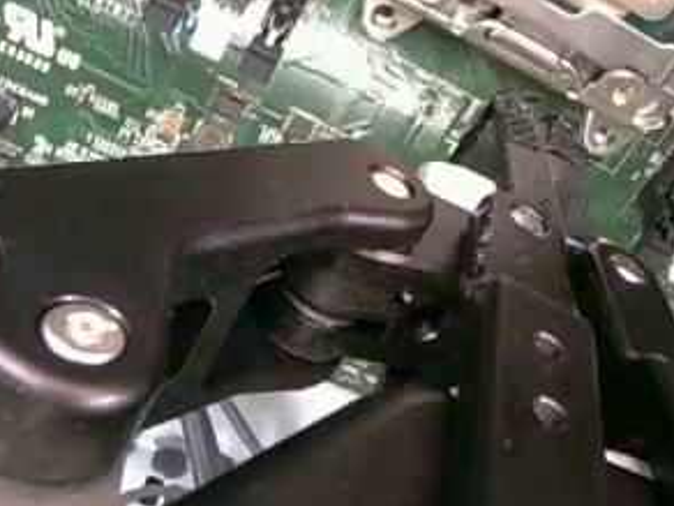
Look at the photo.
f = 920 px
<question>Camera-wise, the surface at [56, 359] or the surface at [192, 407], which is closer?
Options: the surface at [192, 407] | the surface at [56, 359]</question>
<answer>the surface at [56, 359]</answer>
<question>closest to cam between the surface at [225, 289] and the surface at [33, 130]?
Options: the surface at [33, 130] | the surface at [225, 289]</question>
<answer>the surface at [225, 289]</answer>
<question>Distance from camera: which is greater, the surface at [624, 204] or the surface at [504, 440]?
Options: the surface at [504, 440] | the surface at [624, 204]</question>
<answer>the surface at [624, 204]</answer>
